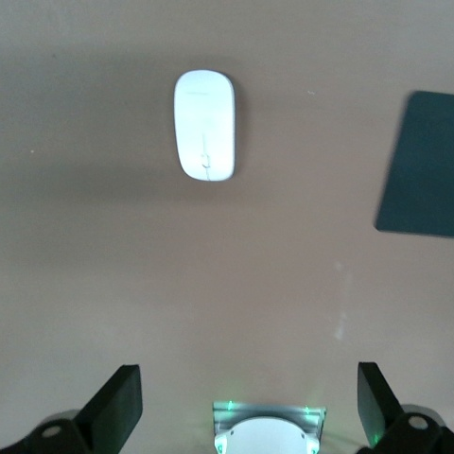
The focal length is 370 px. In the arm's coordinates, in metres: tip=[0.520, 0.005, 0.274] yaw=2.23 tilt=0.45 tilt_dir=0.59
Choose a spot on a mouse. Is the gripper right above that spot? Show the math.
Mouse: at (205, 104)
Spot straight below the gripper: (272, 158)
Error right in the picture ~ -0.064 m
Error up in the picture ~ 0.061 m
Picture right, in the arm's axes = (cos(yaw), sin(yaw)) = (cos(2.23), sin(2.23)) = (-0.612, 0.790)
Picture up, in the arm's axes = (-sin(yaw), cos(yaw)) = (-0.790, -0.612)
Move = error right * picture right + error up * picture up = -0.064 * (-0.612, 0.790) + 0.061 * (-0.790, -0.612) = (-0.009, -0.088) m
New position = tip + move = (0.520, 0.005) + (-0.009, -0.088) = (0.511, -0.083) m
Length of the move = sqrt((-0.009)**2 + (-0.088)**2) = 0.088 m
Lined up (within 0.02 m)? 0.088 >= 0.02, so no
